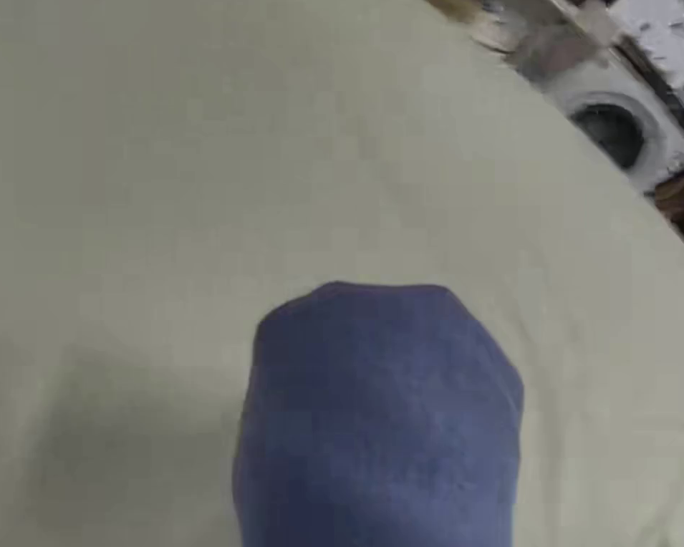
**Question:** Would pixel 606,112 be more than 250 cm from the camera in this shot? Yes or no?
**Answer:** no

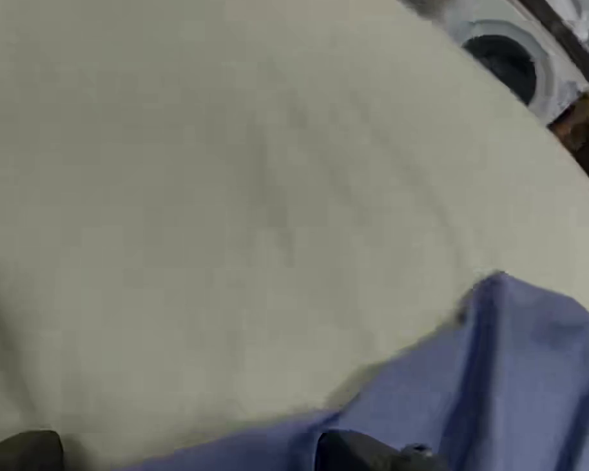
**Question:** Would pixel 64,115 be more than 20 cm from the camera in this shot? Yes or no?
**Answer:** no

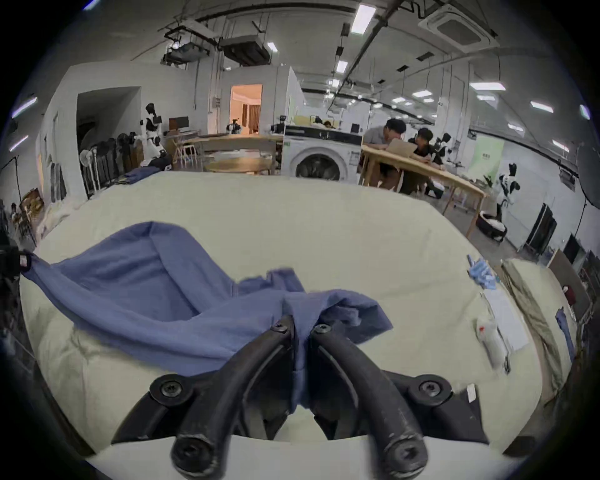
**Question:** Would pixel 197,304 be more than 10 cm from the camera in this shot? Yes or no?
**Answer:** yes

